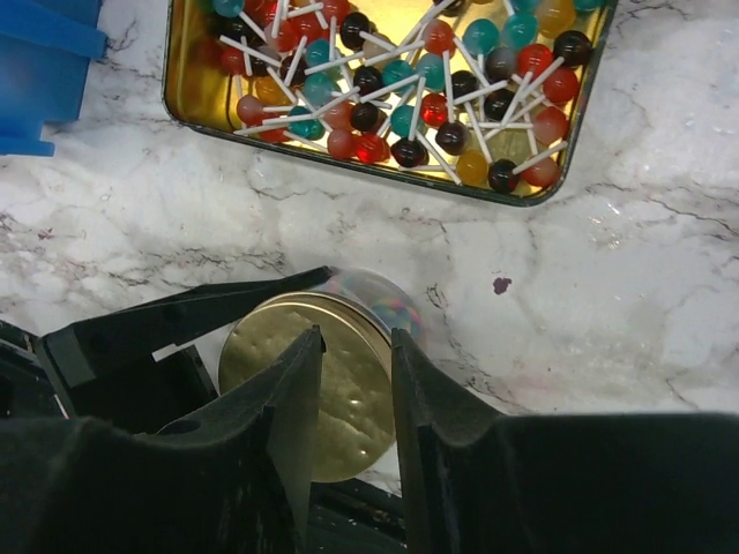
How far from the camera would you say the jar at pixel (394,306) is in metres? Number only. 0.228
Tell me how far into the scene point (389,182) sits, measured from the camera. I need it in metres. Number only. 0.228
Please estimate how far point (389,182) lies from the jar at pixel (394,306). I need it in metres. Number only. 0.062
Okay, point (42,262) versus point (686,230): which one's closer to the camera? point (686,230)
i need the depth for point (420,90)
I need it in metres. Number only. 0.189
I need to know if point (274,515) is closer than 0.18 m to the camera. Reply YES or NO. YES
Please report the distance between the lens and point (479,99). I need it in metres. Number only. 0.200
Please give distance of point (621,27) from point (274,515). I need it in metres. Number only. 0.221
